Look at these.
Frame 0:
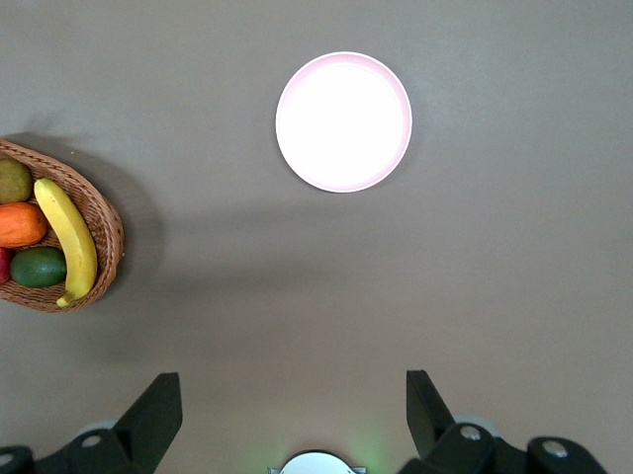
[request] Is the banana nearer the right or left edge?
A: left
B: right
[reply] A
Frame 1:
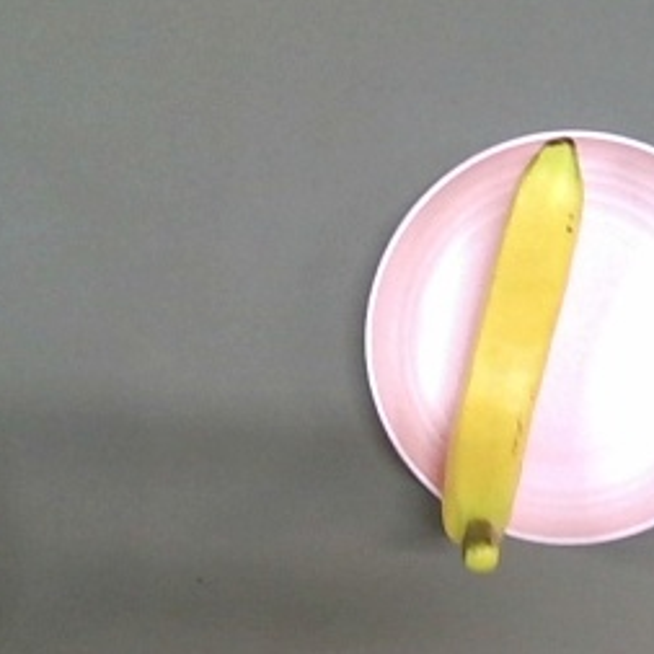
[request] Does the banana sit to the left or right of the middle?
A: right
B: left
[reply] A
